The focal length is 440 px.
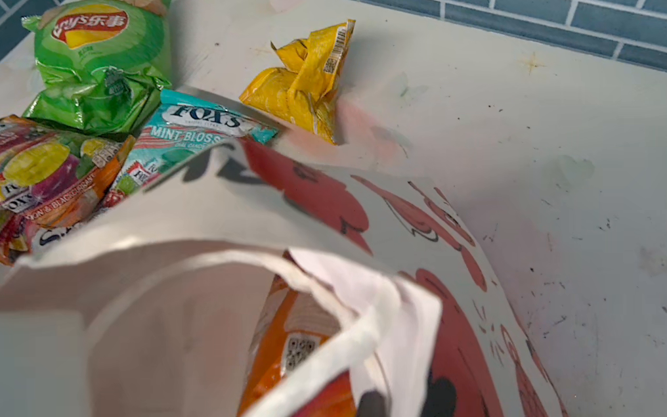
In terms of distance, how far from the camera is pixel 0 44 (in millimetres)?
658

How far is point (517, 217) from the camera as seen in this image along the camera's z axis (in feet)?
1.316

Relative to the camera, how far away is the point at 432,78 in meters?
0.484

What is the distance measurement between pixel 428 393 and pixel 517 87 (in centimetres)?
43.0

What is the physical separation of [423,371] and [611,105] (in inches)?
18.12

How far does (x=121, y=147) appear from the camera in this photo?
44.8 centimetres

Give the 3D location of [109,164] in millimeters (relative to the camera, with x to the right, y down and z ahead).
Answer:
(-204, -40, 437)

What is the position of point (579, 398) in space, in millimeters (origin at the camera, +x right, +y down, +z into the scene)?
(188, 134, 333)

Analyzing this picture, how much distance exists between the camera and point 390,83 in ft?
1.608

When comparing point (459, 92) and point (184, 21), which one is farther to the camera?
point (184, 21)

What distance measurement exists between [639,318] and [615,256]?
0.050 metres

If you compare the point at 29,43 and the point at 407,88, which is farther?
the point at 29,43

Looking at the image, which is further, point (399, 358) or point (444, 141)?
point (444, 141)

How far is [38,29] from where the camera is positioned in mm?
525

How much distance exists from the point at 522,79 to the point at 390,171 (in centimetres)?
18.1

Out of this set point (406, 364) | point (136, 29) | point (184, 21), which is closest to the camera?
point (406, 364)

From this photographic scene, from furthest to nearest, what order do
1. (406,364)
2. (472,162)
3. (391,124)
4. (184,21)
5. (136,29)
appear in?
1. (184,21)
2. (136,29)
3. (391,124)
4. (472,162)
5. (406,364)

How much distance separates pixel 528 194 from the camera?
1.338ft

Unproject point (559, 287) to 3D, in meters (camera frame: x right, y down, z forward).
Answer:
(0.194, 0.062, 0.369)

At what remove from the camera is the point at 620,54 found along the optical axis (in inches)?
18.47

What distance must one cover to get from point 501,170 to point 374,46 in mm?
211

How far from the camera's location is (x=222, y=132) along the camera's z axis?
441 mm

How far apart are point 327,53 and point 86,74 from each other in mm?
254
